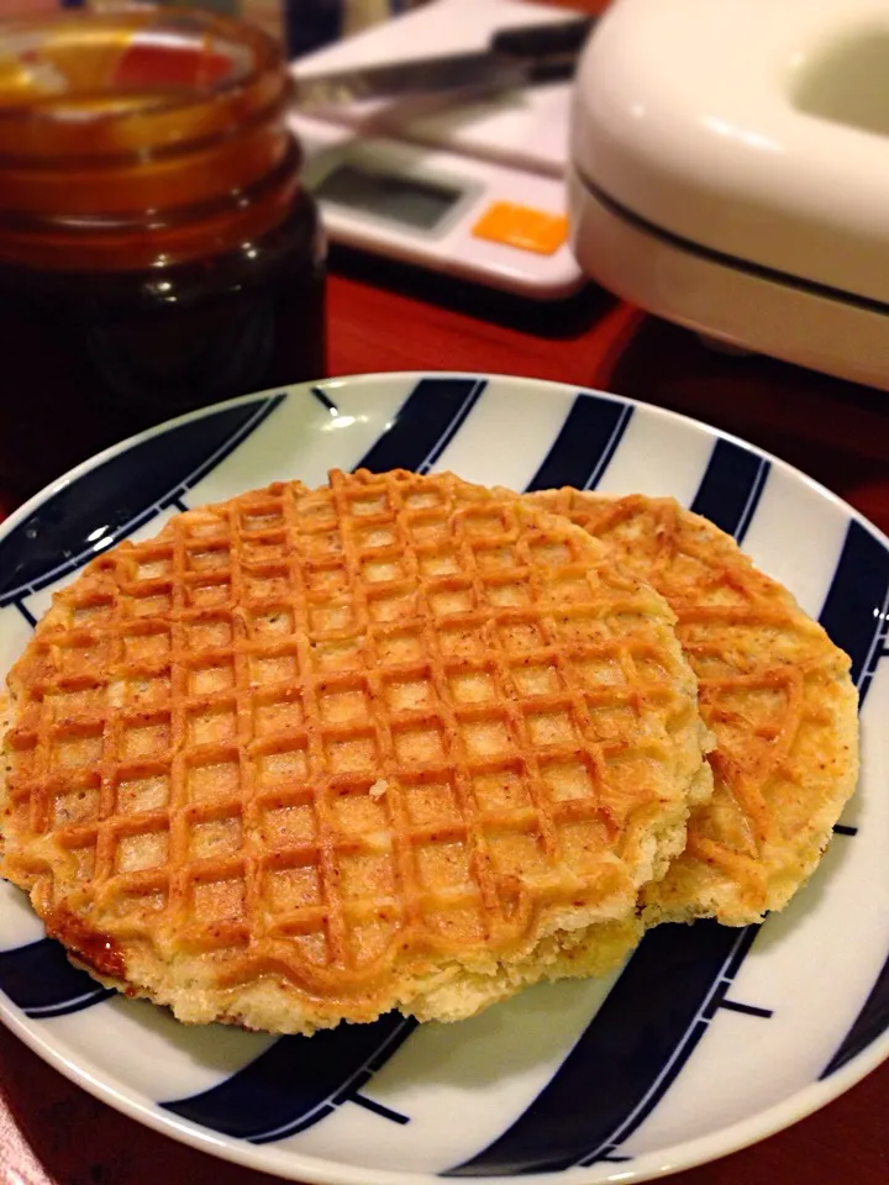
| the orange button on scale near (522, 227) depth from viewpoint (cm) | 43.2 |
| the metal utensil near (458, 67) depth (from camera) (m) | 0.494 |
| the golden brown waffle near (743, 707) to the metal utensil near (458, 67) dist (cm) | 28.9 |
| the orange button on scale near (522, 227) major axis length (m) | 0.028 |
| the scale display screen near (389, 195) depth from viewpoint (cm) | 45.4 |
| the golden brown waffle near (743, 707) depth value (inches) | 12.0 |
